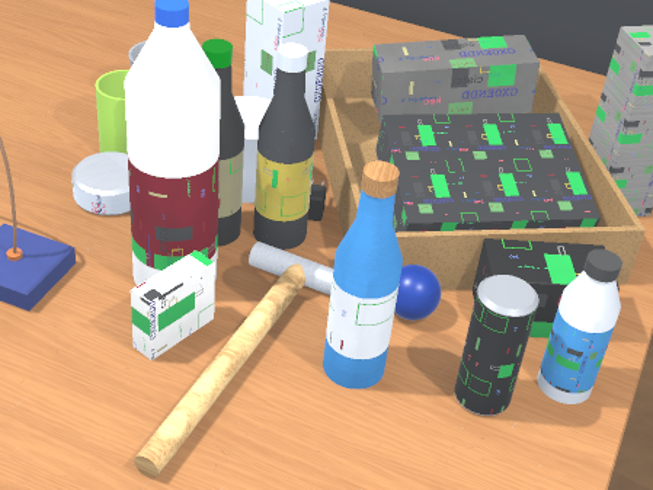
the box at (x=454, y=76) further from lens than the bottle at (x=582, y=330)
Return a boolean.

True

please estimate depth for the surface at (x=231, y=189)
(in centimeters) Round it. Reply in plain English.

Along the camera's viewing axis, the surface at (x=231, y=189) is 106 centimeters out.

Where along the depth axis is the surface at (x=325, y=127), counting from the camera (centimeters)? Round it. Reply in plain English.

In this image, the depth of the surface at (x=325, y=127) is roughly 124 centimeters.

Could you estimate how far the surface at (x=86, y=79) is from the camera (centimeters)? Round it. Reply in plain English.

The distance from the camera to the surface at (x=86, y=79) is 135 centimeters.

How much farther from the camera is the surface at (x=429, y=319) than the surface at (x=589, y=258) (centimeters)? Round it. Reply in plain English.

Relative to the camera, the surface at (x=429, y=319) is deeper than the surface at (x=589, y=258) by 15 centimeters.

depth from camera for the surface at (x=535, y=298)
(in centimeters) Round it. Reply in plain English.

The distance between the lens and the surface at (x=535, y=298) is 87 centimeters.

